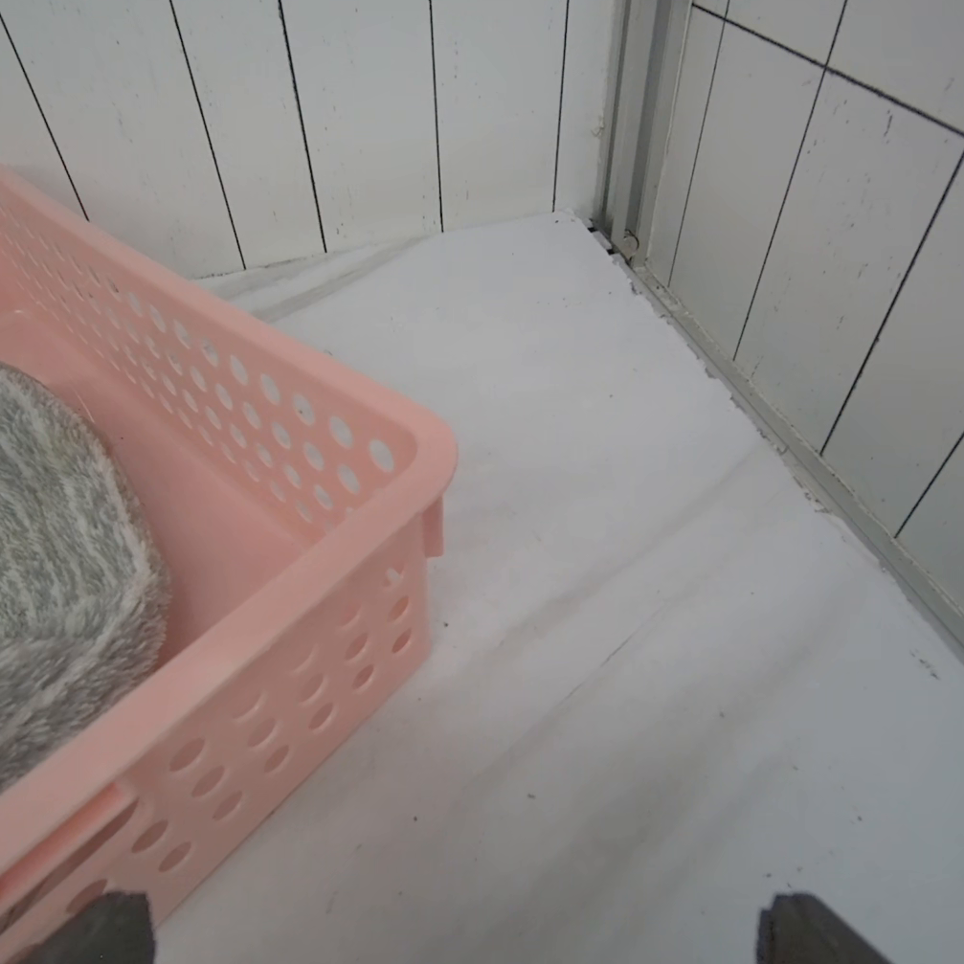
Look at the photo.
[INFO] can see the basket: yes
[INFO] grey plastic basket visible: no
